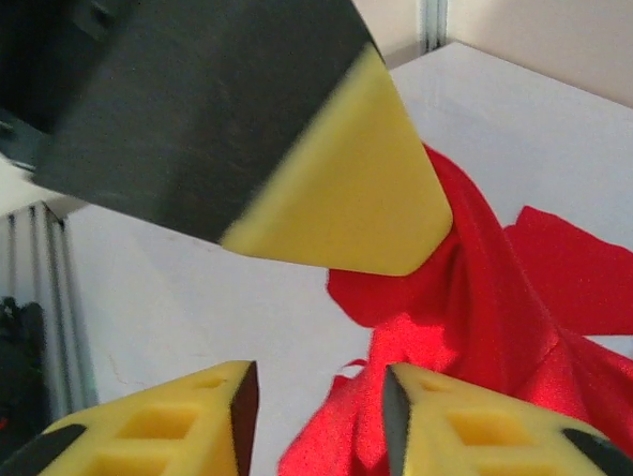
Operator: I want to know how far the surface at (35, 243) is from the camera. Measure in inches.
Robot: 21.8 inches
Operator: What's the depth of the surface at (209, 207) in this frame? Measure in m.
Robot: 0.064 meters
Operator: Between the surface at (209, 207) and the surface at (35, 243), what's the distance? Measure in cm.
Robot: 60.6 centimeters
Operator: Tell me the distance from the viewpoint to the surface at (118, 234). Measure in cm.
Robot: 53.8 centimeters
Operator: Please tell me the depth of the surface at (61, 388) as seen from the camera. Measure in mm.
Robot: 392 millimeters
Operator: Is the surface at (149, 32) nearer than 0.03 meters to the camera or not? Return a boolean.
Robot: False
